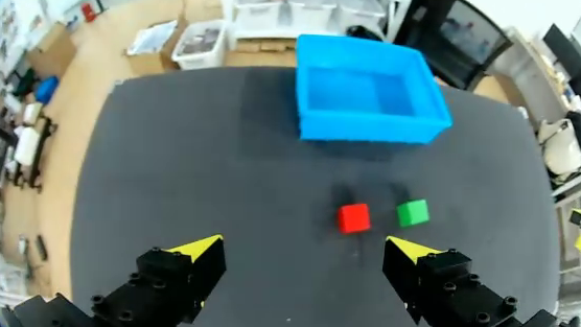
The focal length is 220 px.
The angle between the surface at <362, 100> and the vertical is 89°.
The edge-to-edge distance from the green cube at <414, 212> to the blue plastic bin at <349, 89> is 9.4 centimetres.
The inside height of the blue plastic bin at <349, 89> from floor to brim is 6.9 centimetres.
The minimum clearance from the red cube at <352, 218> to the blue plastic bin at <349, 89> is 9.7 centimetres.
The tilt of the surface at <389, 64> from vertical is 3°.
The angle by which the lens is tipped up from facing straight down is 23°.
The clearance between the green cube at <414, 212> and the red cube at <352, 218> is 5.5 centimetres.
